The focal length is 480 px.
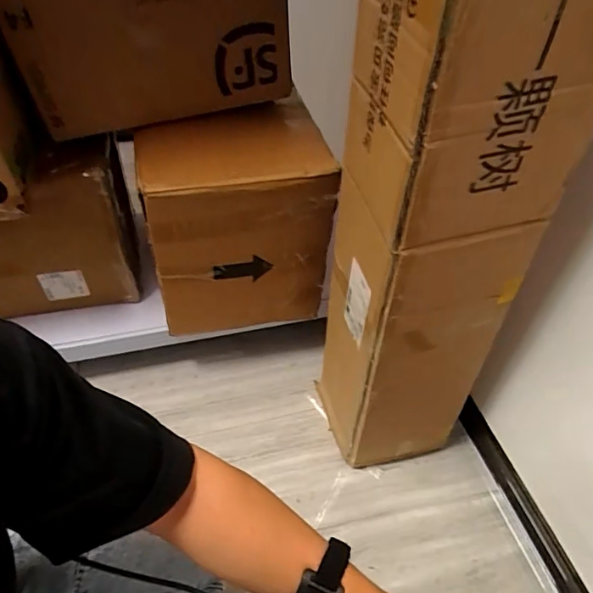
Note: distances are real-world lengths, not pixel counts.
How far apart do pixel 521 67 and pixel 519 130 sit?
6.2 cm

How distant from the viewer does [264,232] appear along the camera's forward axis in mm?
789

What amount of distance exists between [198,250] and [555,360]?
615 mm

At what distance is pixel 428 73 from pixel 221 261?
1.579 ft

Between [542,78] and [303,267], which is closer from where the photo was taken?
[542,78]

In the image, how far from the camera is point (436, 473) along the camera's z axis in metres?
0.917

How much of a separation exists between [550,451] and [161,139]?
2.658ft

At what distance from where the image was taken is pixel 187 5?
68.5 cm

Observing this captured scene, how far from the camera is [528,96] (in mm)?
437

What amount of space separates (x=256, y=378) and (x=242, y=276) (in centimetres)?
29.3

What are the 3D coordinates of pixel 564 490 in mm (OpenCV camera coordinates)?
(440, 321, 779)

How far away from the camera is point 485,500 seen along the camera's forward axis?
89.2 centimetres

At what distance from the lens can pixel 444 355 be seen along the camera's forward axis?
0.680 metres

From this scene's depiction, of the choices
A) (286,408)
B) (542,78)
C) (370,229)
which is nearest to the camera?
(542,78)

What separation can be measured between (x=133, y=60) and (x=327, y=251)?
44.1 centimetres

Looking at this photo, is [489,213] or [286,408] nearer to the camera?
[489,213]

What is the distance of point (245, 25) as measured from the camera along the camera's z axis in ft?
2.294

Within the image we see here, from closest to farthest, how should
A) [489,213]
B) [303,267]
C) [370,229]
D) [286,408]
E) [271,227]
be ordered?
[489,213] < [370,229] < [271,227] < [303,267] < [286,408]

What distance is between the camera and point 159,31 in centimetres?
74.0

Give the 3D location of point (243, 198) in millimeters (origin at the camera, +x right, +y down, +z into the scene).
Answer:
(-83, -148, 739)

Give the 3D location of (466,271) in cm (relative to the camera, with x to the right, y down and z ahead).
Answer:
(20.0, -2.8, 57.6)

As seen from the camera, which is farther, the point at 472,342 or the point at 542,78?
the point at 472,342

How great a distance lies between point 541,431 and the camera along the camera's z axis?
0.819 m
